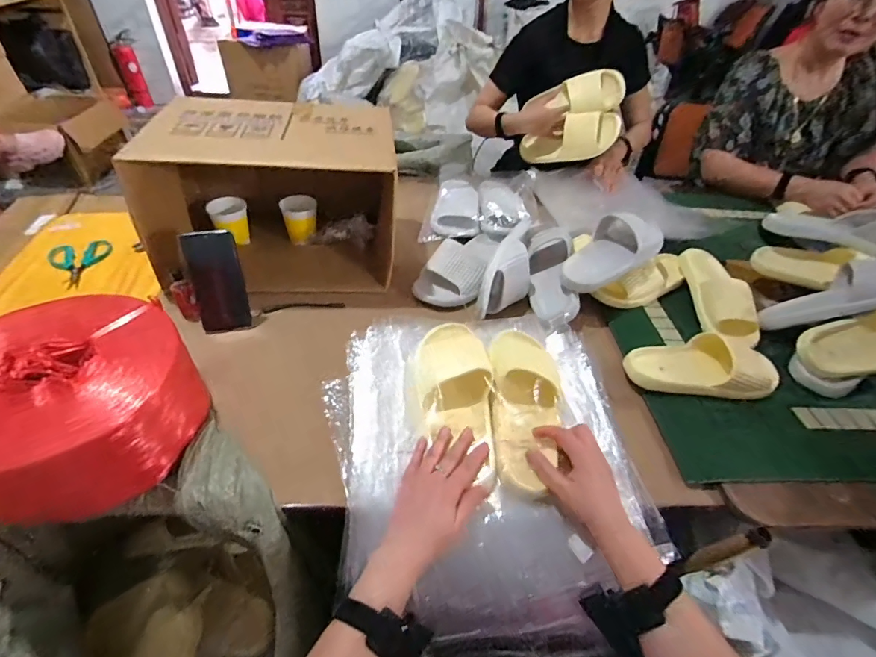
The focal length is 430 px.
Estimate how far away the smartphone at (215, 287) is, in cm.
70.7
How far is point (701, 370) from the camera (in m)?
0.702
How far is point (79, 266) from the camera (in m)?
0.856
